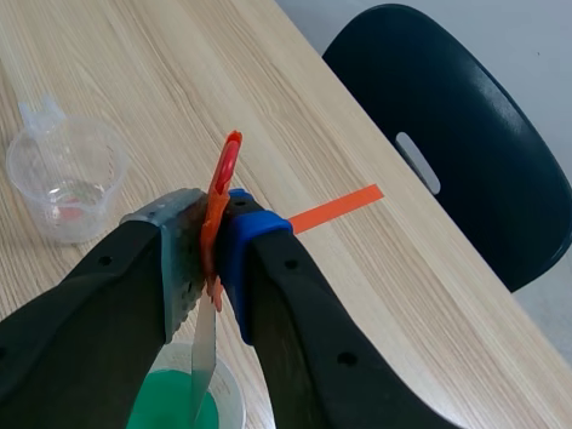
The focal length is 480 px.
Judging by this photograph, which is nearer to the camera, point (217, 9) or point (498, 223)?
point (498, 223)

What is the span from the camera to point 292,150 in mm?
559

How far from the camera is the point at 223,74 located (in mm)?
589

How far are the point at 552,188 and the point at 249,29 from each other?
0.433 meters

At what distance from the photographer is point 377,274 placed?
50.6 centimetres

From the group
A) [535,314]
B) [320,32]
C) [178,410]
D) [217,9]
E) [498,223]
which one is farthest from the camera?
[535,314]

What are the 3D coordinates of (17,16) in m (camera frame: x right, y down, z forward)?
(-0.324, -0.239, 0.540)

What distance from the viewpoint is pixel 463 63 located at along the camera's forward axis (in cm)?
63.3

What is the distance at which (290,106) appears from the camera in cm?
59.4

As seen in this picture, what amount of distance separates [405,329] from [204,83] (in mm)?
362

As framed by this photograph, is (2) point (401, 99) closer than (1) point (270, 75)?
No

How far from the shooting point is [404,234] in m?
0.544

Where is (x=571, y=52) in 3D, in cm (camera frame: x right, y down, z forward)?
(61.9, -35.2, 104.3)

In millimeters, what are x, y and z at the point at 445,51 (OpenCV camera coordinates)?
(215, -221, 643)

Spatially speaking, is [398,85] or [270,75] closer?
[270,75]

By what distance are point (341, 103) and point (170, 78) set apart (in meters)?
0.222

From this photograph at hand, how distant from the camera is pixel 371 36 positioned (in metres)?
0.685

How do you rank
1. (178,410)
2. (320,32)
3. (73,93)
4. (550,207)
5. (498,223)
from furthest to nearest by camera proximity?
(320,32) > (498,223) > (550,207) > (73,93) > (178,410)

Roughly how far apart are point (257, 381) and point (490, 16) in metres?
0.901

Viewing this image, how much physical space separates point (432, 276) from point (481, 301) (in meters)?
0.060

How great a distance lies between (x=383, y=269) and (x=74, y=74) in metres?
0.408

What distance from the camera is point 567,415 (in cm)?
48.7

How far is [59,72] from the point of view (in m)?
0.516
